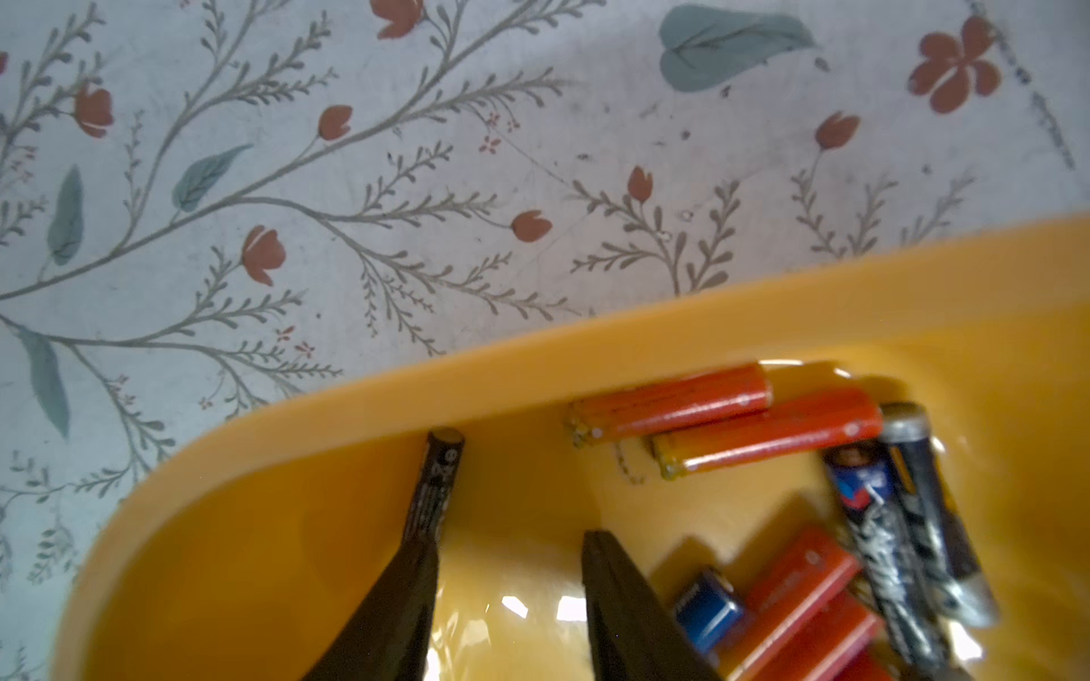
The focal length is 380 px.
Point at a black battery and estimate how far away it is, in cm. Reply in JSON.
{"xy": [857, 466], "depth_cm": 7.9}
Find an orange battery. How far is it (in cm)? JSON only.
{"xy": [815, 568], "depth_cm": 8.0}
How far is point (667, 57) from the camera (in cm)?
8.8
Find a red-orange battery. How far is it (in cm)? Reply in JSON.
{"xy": [834, 417], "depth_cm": 7.9}
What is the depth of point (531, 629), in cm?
9.5
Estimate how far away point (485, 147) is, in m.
0.098
